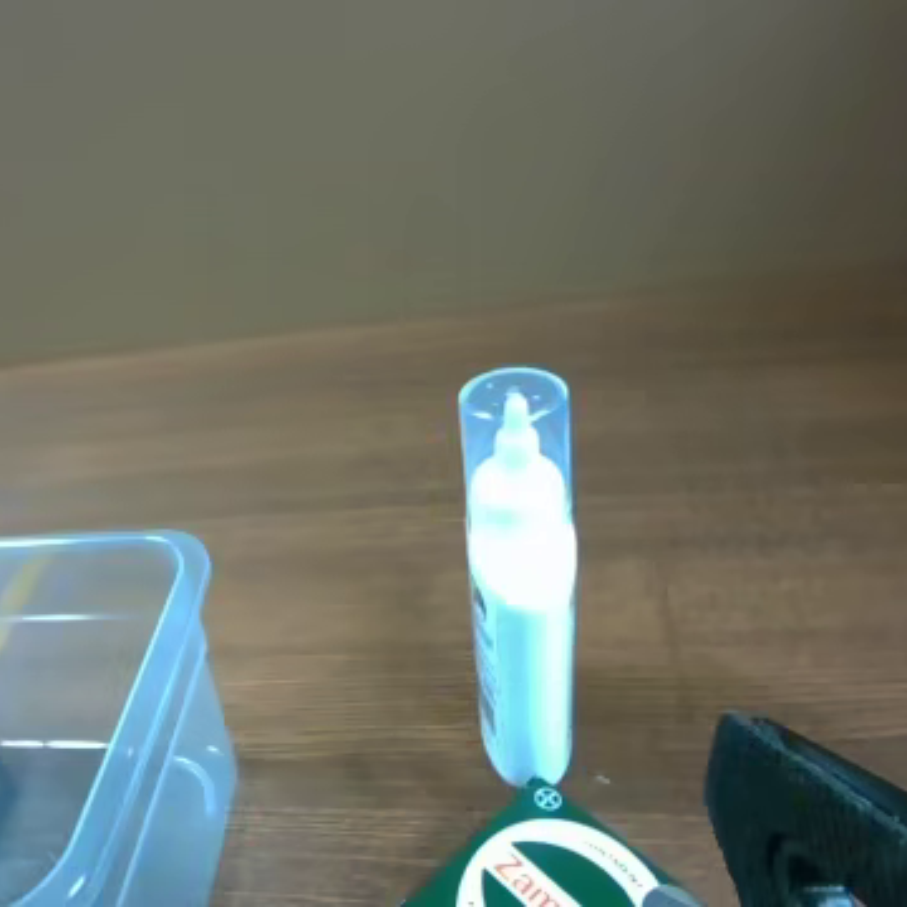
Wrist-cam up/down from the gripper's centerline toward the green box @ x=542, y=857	Down.
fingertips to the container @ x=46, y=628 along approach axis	16.8 cm.
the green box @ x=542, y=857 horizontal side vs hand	Right.
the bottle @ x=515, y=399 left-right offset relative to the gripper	Right 4.5 cm.
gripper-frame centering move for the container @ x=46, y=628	Left 10.6 cm and down 10.9 cm.
